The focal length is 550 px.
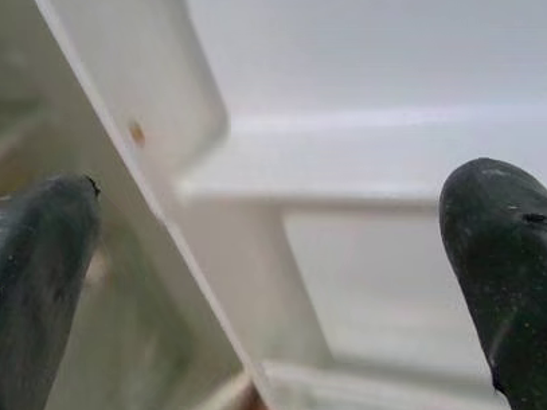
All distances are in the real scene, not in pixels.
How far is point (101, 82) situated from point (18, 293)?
0.944ft

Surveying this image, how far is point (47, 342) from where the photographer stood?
0.249 feet

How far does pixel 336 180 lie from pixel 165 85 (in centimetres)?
13.5

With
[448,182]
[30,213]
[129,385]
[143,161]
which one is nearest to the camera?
[30,213]

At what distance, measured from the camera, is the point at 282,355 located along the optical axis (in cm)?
54.3

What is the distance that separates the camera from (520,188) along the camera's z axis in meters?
0.08

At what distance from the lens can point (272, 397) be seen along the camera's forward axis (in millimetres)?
545

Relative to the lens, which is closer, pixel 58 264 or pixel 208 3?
pixel 58 264

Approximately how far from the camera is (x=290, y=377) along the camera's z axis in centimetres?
53.4

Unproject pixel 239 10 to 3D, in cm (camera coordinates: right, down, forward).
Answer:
(-2.4, -13.9, 37.6)

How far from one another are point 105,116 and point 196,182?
0.270 ft

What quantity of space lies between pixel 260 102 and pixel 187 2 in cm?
9.3

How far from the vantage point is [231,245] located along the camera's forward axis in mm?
448

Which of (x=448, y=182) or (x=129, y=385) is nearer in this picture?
(x=448, y=182)

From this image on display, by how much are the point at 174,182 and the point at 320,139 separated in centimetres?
10.9

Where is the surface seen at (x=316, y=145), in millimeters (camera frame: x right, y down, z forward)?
(30, -42, 380)

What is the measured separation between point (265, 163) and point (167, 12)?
4.91 inches

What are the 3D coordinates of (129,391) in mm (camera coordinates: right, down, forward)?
(-173, 224, 658)

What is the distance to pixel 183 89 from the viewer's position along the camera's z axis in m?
0.38

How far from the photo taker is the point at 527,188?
8.4 cm

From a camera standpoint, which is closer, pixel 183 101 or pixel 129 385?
pixel 183 101

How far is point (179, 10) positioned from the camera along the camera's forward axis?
36.8cm

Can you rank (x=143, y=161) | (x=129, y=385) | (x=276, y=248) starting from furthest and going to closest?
1. (x=129, y=385)
2. (x=276, y=248)
3. (x=143, y=161)
